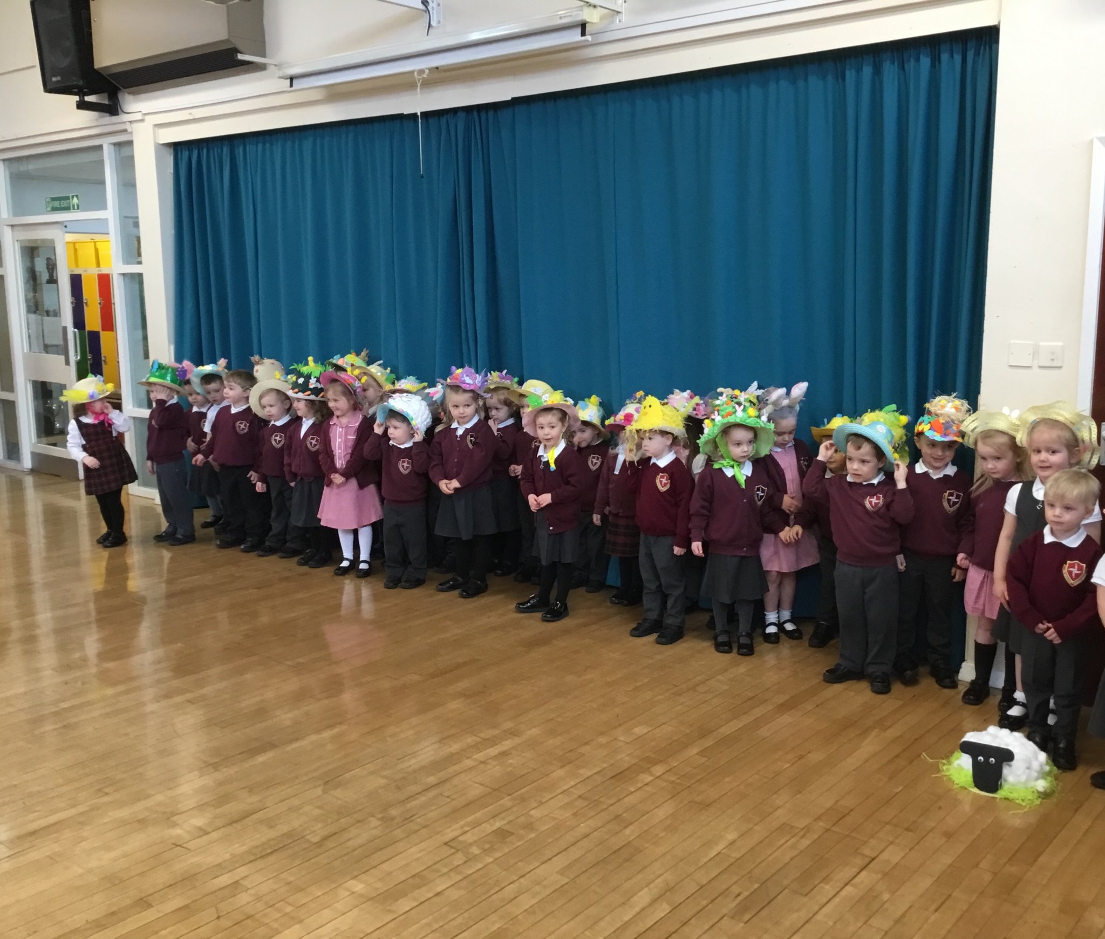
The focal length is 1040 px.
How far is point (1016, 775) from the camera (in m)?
3.39
